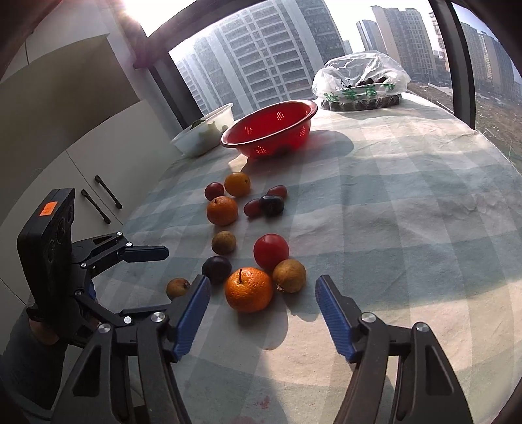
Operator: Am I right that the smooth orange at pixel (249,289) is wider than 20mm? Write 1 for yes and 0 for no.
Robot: 1
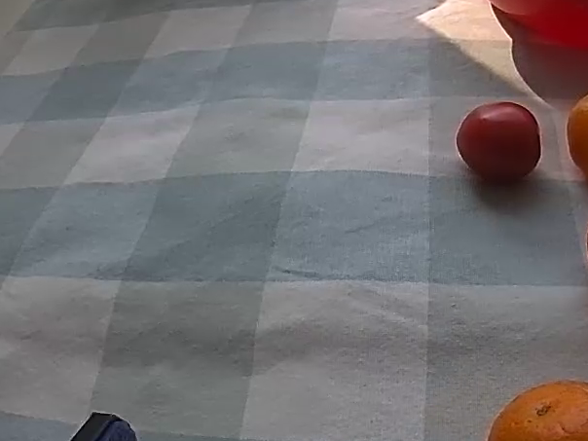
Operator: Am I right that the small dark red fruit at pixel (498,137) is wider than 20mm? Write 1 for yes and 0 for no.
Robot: 1
